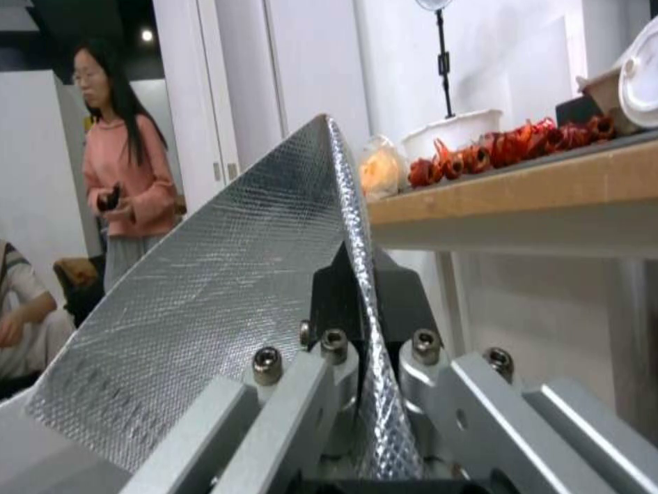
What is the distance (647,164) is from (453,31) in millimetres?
1073

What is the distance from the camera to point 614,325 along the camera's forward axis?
2.687 feet

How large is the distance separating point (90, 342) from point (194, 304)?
0.049 metres

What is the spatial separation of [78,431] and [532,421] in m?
0.184

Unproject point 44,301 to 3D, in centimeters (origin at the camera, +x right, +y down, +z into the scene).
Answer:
(-133.7, 19.1, 158.1)

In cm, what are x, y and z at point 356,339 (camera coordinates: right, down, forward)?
(0.8, 2.1, 10.4)

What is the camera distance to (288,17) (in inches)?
56.65

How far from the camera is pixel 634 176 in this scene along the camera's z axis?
6.96 inches

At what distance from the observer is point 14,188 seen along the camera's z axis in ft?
9.287

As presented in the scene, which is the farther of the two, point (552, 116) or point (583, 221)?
point (552, 116)

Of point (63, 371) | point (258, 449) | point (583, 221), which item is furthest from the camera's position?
point (583, 221)

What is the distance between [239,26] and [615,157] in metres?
1.487

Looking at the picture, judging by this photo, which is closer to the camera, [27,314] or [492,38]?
[492,38]

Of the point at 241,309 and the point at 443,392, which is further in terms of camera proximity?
the point at 241,309

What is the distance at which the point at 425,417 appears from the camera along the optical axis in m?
0.091

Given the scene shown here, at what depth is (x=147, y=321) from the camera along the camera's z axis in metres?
0.168

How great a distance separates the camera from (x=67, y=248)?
2982 millimetres

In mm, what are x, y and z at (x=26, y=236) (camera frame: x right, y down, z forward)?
(-2566, -67, 2856)

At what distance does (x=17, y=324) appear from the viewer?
147.4cm

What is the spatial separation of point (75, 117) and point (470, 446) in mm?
4292

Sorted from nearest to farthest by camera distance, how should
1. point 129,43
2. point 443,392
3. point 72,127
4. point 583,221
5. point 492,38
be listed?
point 443,392 → point 583,221 → point 492,38 → point 72,127 → point 129,43

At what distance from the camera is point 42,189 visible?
2.915 m

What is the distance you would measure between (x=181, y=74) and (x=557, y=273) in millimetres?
1315
